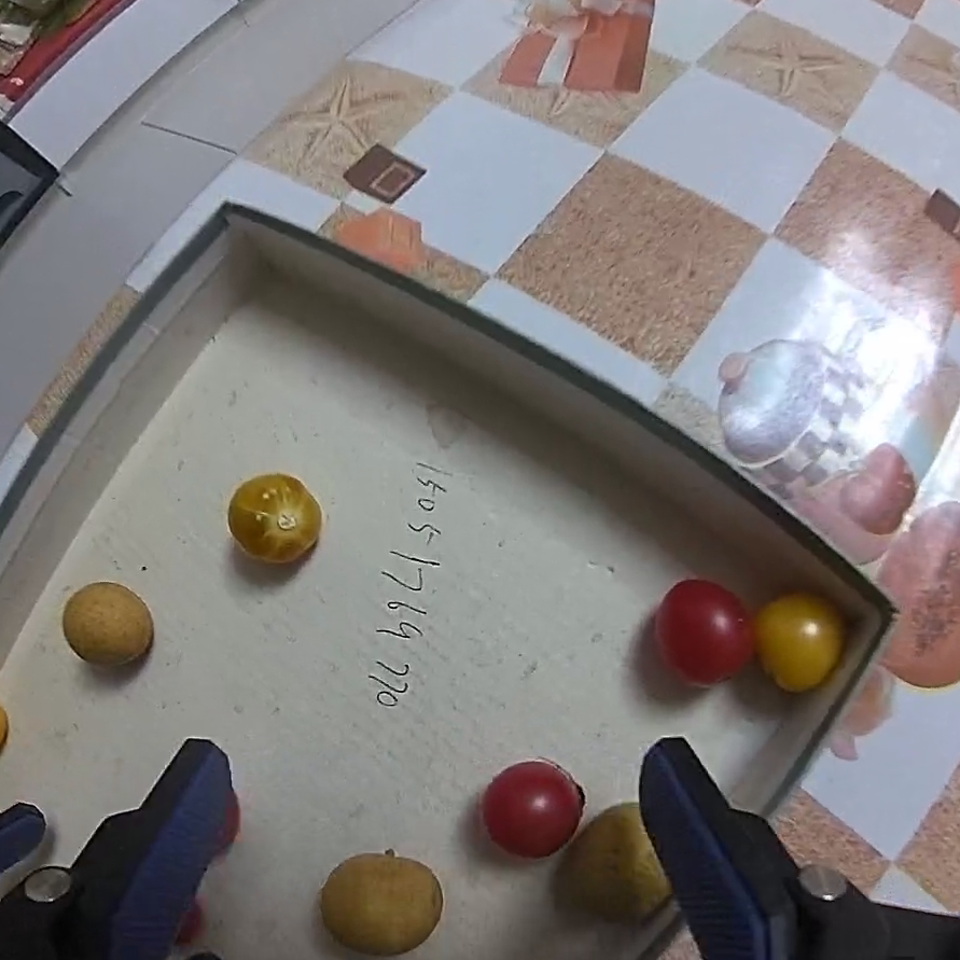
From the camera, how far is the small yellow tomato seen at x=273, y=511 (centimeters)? about 16.0 centimeters
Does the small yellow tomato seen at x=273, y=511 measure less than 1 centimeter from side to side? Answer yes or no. no
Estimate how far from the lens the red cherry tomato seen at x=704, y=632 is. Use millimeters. about 134 millimeters
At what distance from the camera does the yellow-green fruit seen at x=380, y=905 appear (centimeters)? about 13.4 centimeters
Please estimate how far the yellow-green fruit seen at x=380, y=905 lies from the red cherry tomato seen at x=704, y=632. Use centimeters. about 9.3 centimeters
